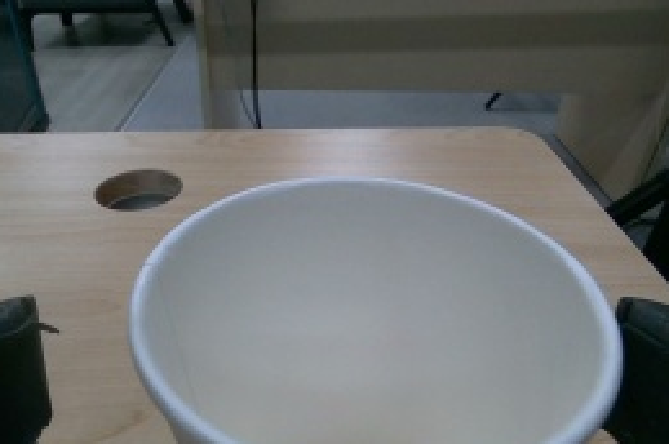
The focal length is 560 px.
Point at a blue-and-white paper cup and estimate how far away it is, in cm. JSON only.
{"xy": [375, 401], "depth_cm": 15.4}
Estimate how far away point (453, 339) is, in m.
0.130
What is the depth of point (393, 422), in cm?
15.5
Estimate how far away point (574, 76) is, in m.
1.393
